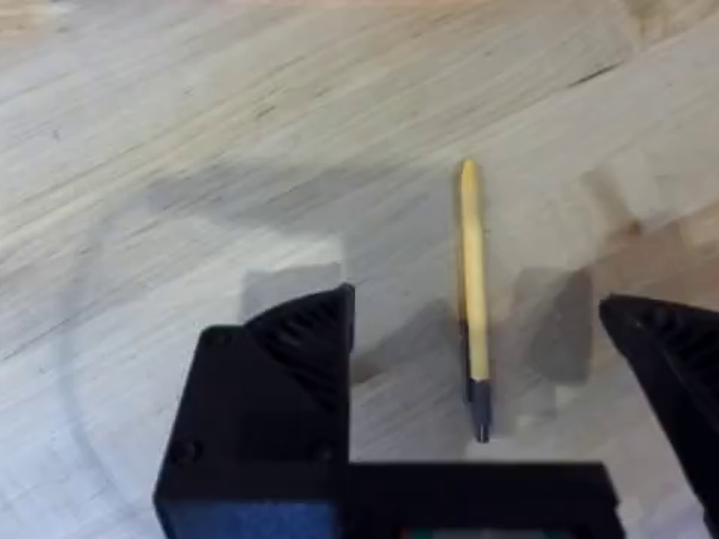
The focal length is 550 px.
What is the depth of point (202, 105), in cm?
27.1
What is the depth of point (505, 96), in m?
0.288
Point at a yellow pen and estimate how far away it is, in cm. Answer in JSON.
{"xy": [474, 292], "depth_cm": 28.2}
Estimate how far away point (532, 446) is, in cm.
29.3
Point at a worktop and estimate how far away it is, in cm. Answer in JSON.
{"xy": [63, 180], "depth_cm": 26.5}
